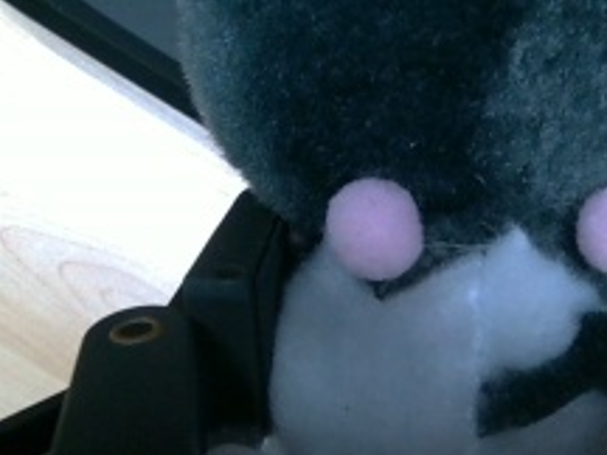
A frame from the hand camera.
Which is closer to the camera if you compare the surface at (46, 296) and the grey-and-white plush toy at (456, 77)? the grey-and-white plush toy at (456, 77)
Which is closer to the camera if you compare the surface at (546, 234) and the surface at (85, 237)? the surface at (546, 234)
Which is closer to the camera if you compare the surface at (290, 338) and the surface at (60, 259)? the surface at (290, 338)
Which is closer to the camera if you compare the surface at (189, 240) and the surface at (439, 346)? the surface at (439, 346)
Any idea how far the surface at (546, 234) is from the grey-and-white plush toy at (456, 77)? 1.8 centimeters
